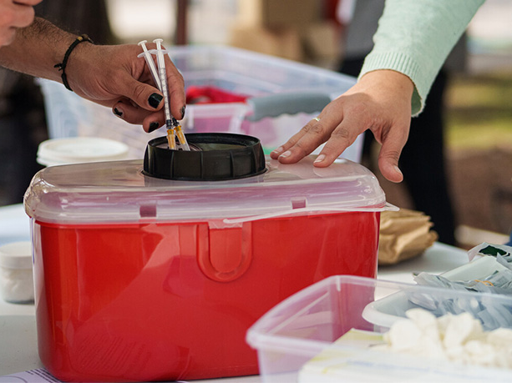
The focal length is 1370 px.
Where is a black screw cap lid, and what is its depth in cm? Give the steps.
Pixel: (205, 158)
Edges: (143, 160), (264, 154)
Size in the image = √((264 − 143)² + (160 − 154)²) = 121 px
True size ≈ 9.0 cm
Depth = focal length × true size / size in the image = 1370 × 9.0 / 121 = 101.9 cm
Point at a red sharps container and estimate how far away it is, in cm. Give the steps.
Pixel: (186, 254)
Edges: (36, 302), (382, 194)
Size in the image = √((382 − 36)² + (302 − 194)²) = 362 px
True size ≈ 26.3 cm
Depth = focal length × true size / size in the image = 1370 × 26.3 / 362 = 99.5 cm
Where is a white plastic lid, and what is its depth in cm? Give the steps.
Pixel: (195, 199)
Edges: (24, 199), (379, 189)
Size in the image = √((379 − 24)² + (199 − 189)²) = 355 px
True size ≈ 25.7 cm
Depth = focal length × true size / size in the image = 1370 × 25.7 / 355 = 99.2 cm
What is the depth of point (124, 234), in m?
0.968
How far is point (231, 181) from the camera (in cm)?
100.3
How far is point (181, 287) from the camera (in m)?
0.981
